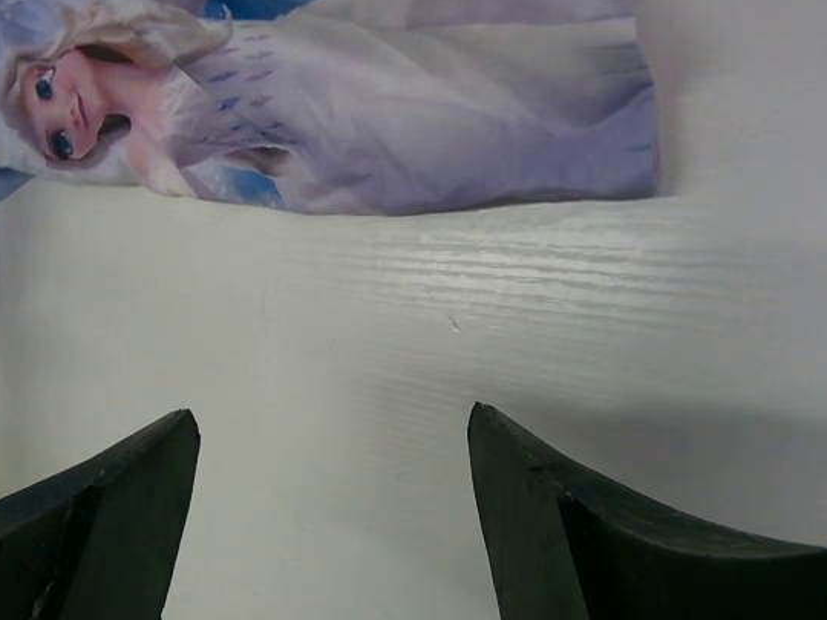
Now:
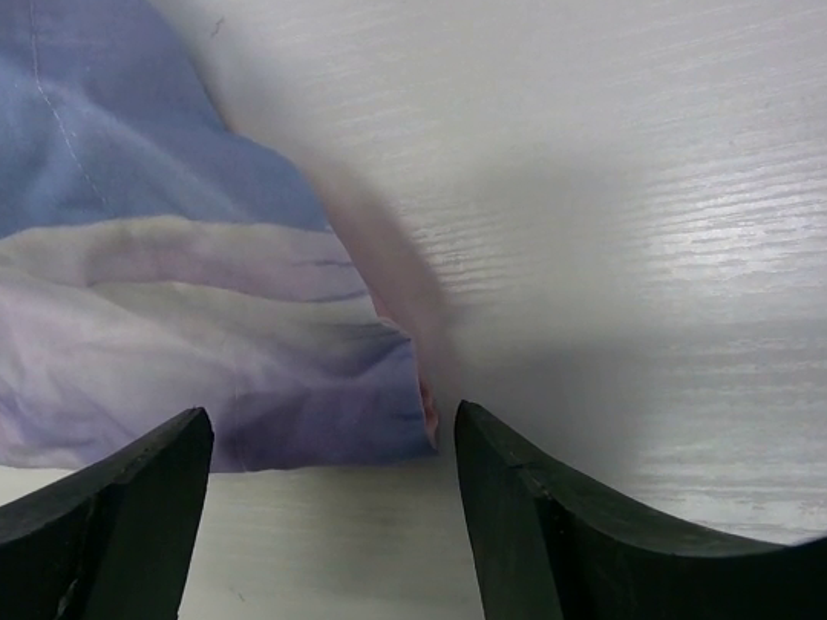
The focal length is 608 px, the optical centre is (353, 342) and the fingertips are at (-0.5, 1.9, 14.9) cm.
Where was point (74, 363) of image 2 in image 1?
[372, 108]
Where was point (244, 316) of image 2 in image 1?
[521, 53]
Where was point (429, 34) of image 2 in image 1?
out of view
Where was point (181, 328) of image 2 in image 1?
[461, 82]
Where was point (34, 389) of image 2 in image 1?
[338, 128]
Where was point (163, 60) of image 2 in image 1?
out of view
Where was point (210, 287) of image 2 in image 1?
[503, 24]
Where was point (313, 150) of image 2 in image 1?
out of view
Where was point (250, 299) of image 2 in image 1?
[533, 29]
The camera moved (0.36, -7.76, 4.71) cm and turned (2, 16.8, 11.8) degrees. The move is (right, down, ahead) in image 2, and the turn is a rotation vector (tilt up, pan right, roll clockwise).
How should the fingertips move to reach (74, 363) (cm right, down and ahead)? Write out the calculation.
Match in image 1: (372, 108)
Lens distortion: small
Corrected for the turn = (372, 108) rotated by (-2, -16.8, -11.8) degrees = (143, 142)
Parallax in y = 142 - 363 = -221 px
Pixels from centre = 142 - 342 = -200 px
Depth = (focal length * move down - pixels from centre * move ahead) / parallax = (608 * (-7.76) - (-200) * 4.71) / (-221) = (-4718.08 - (-942)) / (-221) = -3776.08 / (-221) = 17.1 cm
Right of the camera = (x - centre x) * depth / focal length = (74 - 353) * 17.1 / 608 = -7.8 cm
Down from the camera = (y - centre y) * depth / focal length = (363 - 342) * 17.1 / 608 = 0.6 cm
Offset = (right, down, depth) - fingertips = (-7.8, 0.6, 17.1) - (-0.5, 1.9, 14.9) = (-7.3, -1.3, 2.2) cm
Between the fingers? no
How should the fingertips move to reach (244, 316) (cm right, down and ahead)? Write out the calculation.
Match in image 1: (521, 53)
Lens distortion: small
Corrected for the turn = (521, 53) rotated by (-2, -16.8, -11.8) degrees = (281, 76)
Parallax in y = 76 - 316 = -240 px
Pixels from centre = 76 - 342 = -266 px
Depth = (focal length * move down - pixels from centre * move ahead) / parallax = (608 * (-7.76) - (-266) * 4.71) / (-240) = (-4718.08 - (-1252.86)) / (-240) = -3465.22 / (-240) = 14.4 cm
Right of the camera = (x - centre x) * depth / focal length = (244 - 353) * 14.4 / 608 = -2.6 cm
Down from the camera = (y - centre y) * depth / focal length = (316 - 342) * 14.4 / 608 = -0.6 cm
Offset = (right, down, depth) - fingertips = (-2.6, -0.6, 14.4) - (-0.5, 1.9, 14.9) = (-2.1, -2.5, -0.5) cm
Between the fingers? no
